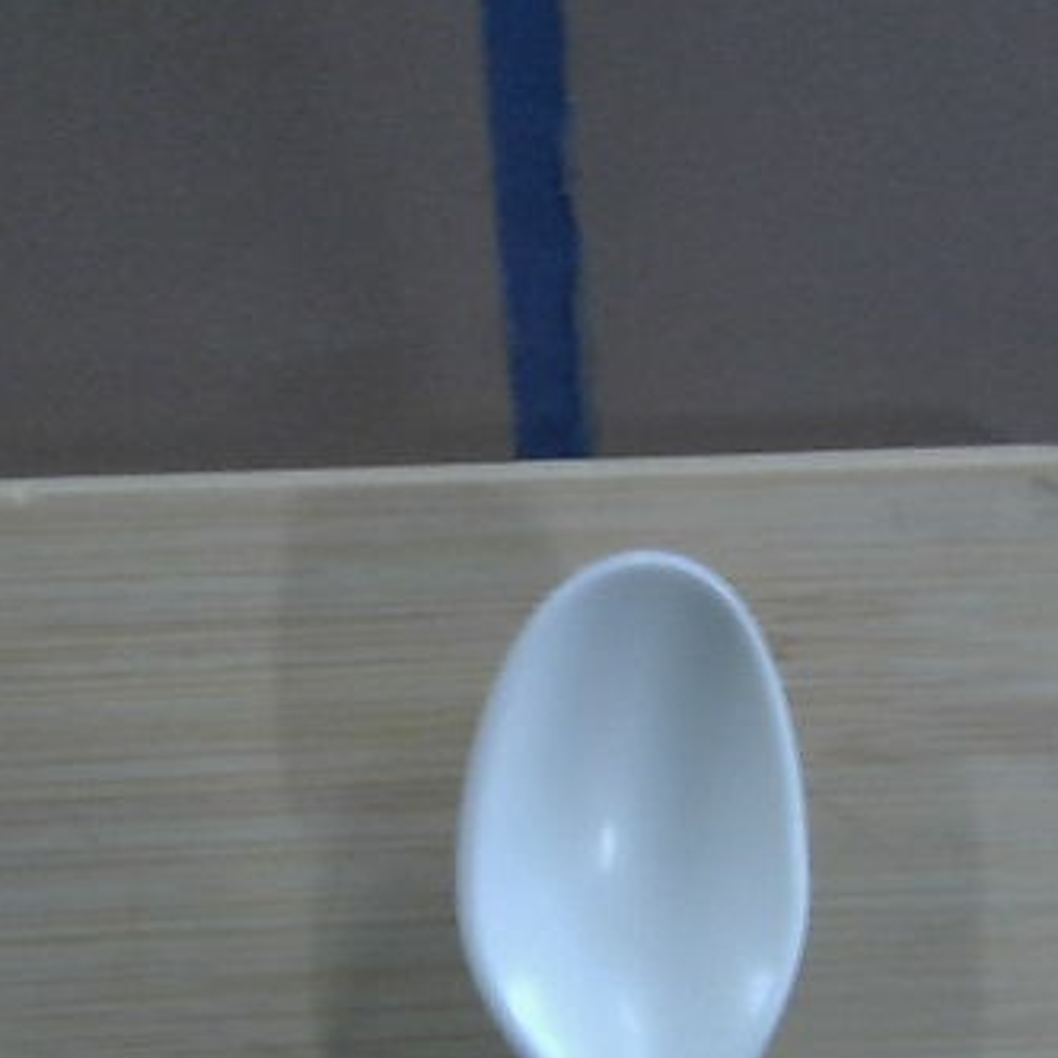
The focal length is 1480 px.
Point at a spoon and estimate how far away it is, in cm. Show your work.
Position in the image: (632, 826)
Endpoints: (485, 995), (785, 995)
Size in pixels = 785 − 485 = 300 px
Actual size ≈ 2.9 cm
Distance = focal length × actual size / size in pixels = 1480 × 2.9 / 300 = 14.3 cm
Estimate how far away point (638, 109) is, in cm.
17.1
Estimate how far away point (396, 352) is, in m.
0.17
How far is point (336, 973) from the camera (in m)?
0.17
